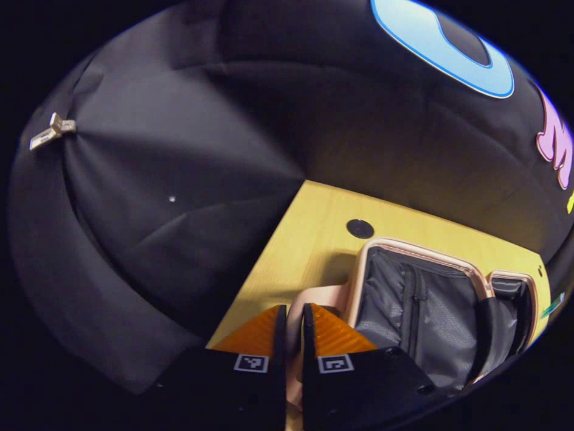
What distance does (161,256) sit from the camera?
324 millimetres

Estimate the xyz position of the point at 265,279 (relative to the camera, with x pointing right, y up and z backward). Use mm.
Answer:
(-27, -89, -229)

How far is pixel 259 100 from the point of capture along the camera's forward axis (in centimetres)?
27.2

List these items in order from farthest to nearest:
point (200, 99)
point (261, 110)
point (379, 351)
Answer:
1. point (261, 110)
2. point (200, 99)
3. point (379, 351)

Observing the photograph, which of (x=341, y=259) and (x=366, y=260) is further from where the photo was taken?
(x=341, y=259)

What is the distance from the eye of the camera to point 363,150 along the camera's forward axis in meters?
0.315

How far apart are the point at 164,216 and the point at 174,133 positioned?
16.9cm

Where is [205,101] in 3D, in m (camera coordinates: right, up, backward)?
(-0.136, 0.211, -0.246)

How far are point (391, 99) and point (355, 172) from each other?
186 mm

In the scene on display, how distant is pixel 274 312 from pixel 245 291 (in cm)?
10.0

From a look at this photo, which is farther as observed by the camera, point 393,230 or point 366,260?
point 393,230

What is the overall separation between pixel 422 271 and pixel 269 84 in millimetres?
377

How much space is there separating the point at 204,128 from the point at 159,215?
193 millimetres

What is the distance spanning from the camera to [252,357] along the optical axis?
0.067 meters

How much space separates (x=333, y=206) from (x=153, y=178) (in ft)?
1.093

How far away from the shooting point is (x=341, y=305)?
164 millimetres

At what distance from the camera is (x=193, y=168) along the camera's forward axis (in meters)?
0.311

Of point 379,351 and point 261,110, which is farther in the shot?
point 261,110

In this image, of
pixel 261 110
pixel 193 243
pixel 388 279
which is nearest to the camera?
pixel 388 279

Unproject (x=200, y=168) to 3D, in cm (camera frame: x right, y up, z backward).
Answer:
(-15.7, 9.7, -31.9)

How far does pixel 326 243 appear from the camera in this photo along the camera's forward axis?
0.288m

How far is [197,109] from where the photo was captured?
0.248 m

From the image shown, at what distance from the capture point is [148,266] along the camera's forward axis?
304 mm
